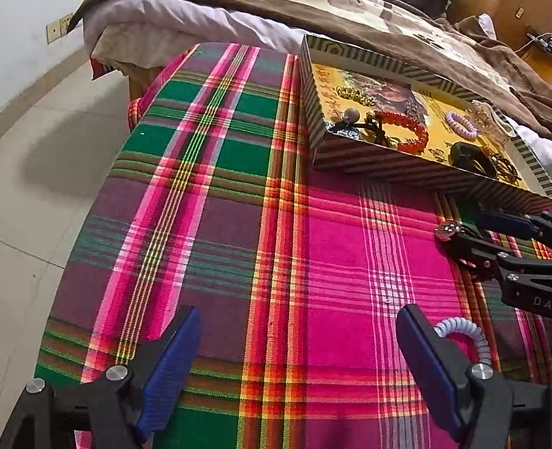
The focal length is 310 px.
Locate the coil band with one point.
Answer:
(466, 329)

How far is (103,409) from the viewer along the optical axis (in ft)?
0.196

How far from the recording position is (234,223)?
0.187 metres

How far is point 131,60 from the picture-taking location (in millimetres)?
582

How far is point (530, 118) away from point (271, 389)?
117.2cm

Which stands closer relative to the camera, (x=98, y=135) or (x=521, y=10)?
(x=98, y=135)

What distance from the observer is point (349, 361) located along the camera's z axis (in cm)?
14.7

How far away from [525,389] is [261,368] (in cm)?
11.4

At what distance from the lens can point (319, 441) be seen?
119 mm

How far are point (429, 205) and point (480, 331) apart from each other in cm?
11.6

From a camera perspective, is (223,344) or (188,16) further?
(188,16)

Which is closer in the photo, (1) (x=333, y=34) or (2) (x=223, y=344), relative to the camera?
(2) (x=223, y=344)

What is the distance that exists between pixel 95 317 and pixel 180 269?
5.4cm

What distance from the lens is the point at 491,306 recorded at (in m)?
0.187

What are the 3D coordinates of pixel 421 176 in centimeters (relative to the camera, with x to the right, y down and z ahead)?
(12.0, -4.0, 23.5)

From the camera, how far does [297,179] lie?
0.222 meters

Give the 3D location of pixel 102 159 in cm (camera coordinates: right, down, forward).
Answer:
(-55.8, -20.6, 86.6)

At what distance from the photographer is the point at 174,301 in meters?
0.149
